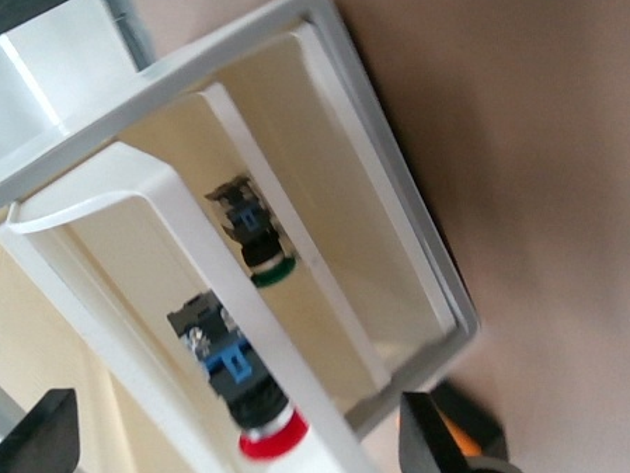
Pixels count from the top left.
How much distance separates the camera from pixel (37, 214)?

23.8 cm

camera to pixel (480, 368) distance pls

47.0 cm

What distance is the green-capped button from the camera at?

38.6 cm

